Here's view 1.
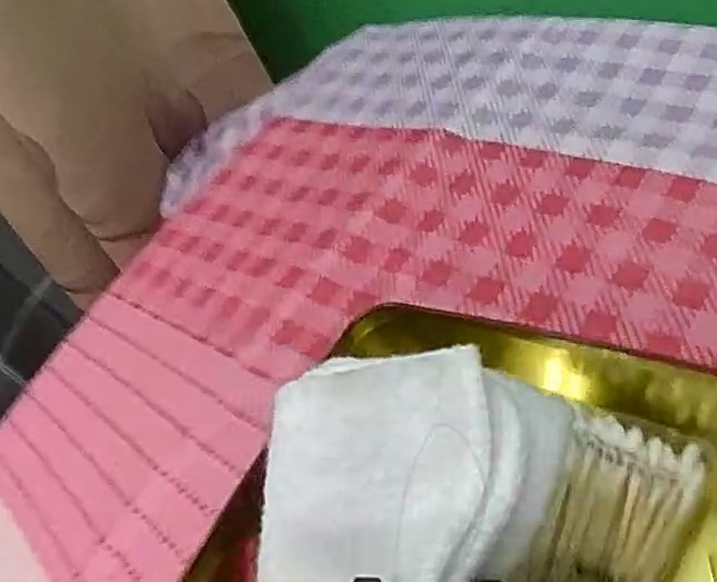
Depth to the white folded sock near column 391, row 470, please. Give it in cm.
About 11.8 cm.

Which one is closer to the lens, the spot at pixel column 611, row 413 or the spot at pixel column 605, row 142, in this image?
The spot at pixel column 611, row 413.

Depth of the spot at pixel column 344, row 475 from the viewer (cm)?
About 12.3 cm.

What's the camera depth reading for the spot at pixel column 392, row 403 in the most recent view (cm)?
About 12.6 cm.

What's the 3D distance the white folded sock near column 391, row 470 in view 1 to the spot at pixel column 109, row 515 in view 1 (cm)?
About 20.6 cm.

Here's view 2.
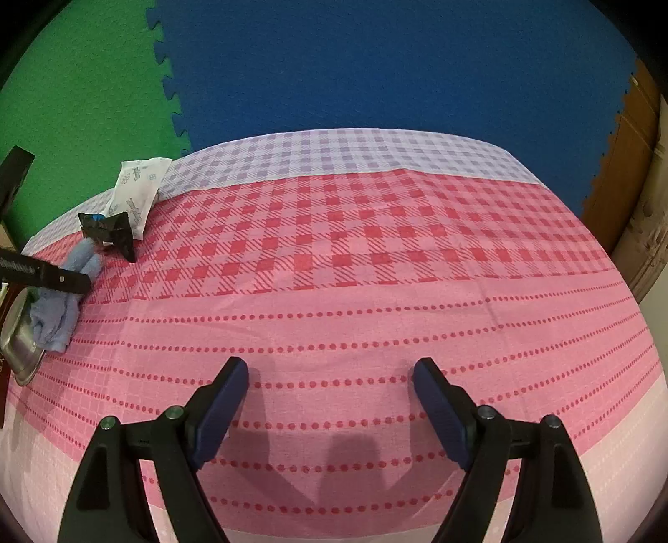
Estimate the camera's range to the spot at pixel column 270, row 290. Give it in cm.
About 15.3 cm.

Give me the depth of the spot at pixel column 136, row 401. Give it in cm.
About 10.8 cm.

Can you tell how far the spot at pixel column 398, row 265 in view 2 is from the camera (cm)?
About 15.9 cm.

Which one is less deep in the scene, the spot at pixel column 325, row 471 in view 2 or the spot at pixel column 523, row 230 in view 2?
The spot at pixel column 325, row 471 in view 2.

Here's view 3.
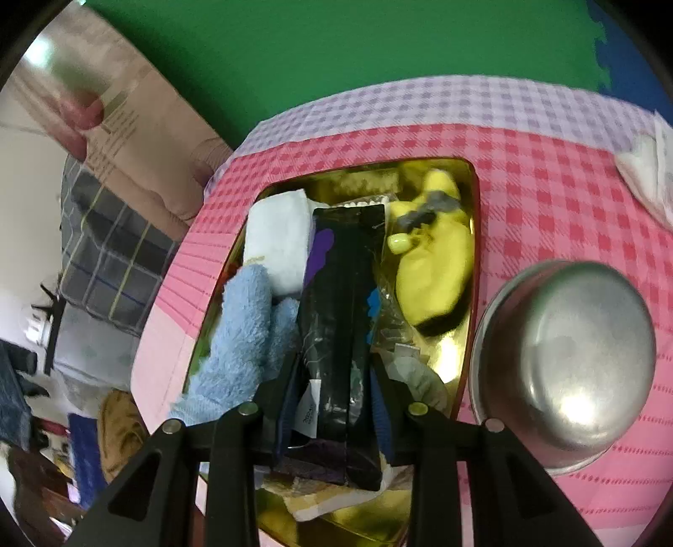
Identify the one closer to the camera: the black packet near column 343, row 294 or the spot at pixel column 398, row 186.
The black packet near column 343, row 294.

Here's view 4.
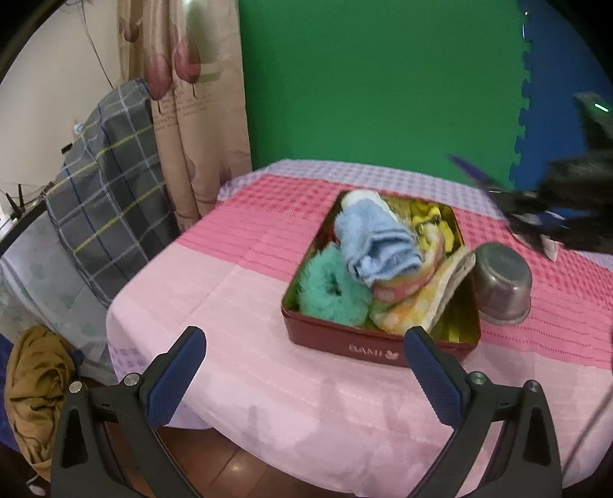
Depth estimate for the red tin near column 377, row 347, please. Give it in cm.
About 17.3 cm.

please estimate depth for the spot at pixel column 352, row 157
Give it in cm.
About 56.1 cm.

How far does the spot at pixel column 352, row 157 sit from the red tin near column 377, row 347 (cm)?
About 51.6 cm.

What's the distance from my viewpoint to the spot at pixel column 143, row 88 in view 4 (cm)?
About 47.9 cm.

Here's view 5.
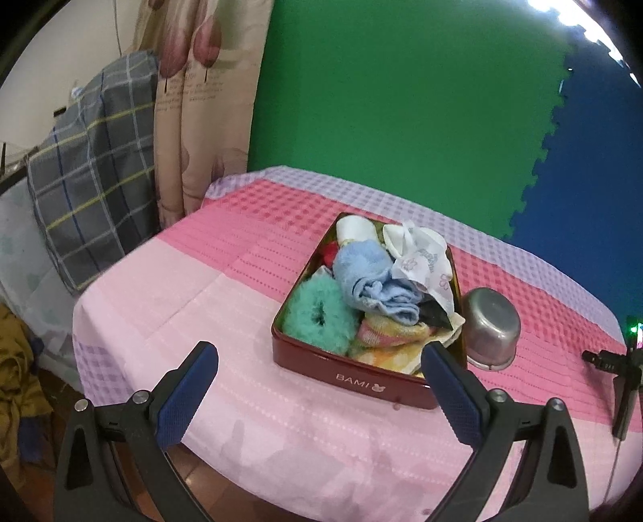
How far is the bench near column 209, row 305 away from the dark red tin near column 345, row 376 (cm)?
About 16.5 cm.

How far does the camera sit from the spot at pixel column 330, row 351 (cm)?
About 20.3 cm.

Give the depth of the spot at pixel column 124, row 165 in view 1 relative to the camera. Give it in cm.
About 53.3 cm.

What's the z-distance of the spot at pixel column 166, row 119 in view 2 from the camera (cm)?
About 30.0 cm.

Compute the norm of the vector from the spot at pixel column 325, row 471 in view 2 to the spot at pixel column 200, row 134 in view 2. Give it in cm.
About 46.4 cm.

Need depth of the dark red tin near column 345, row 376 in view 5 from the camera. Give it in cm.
About 19.1 cm.

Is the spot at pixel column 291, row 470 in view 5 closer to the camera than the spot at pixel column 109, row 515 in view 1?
Yes.

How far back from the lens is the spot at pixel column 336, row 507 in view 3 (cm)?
About 8.5 cm.

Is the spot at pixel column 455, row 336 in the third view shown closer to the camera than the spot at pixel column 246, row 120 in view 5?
Yes.

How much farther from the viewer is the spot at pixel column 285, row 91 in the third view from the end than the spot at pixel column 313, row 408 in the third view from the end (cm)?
About 27.6 cm.

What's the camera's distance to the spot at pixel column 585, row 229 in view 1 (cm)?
About 26.3 cm.

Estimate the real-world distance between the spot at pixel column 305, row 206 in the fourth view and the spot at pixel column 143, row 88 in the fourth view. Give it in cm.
About 71.3 cm.

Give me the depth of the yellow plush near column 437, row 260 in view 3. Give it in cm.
About 12.3 cm.

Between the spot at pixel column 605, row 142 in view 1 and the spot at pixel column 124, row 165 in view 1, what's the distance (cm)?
About 38.4 cm.

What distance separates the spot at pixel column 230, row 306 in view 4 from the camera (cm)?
About 25.8 cm.

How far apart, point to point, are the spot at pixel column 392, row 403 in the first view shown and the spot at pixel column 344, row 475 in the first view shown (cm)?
About 1.6 cm.

